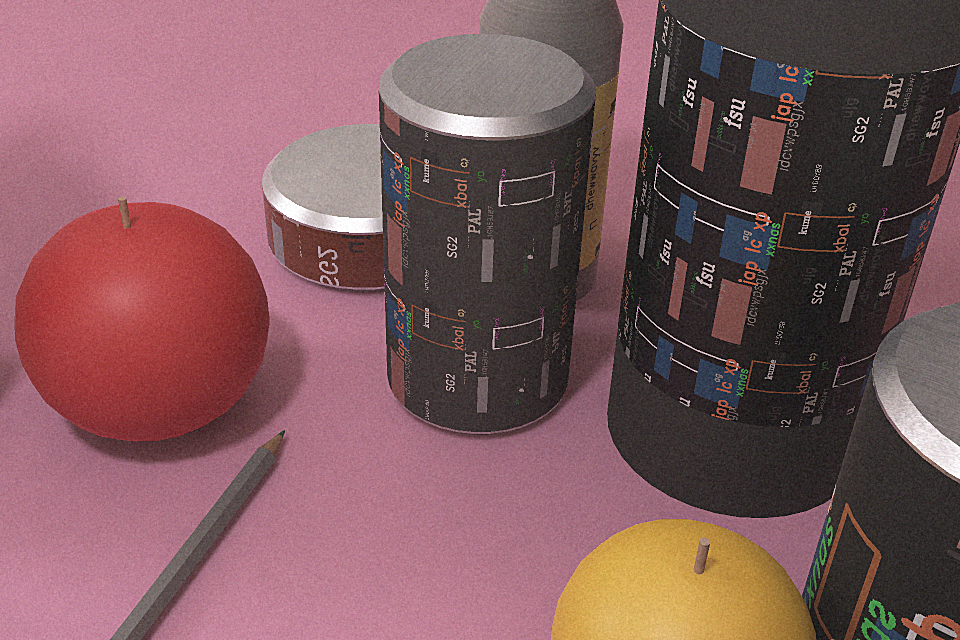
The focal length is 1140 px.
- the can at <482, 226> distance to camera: 34.1 centimeters
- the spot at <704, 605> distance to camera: 26.6 centimeters
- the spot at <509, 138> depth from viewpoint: 32.3 centimeters
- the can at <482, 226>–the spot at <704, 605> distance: 13.1 centimeters
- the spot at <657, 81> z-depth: 31.7 centimeters
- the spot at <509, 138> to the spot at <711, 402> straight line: 10.0 centimeters
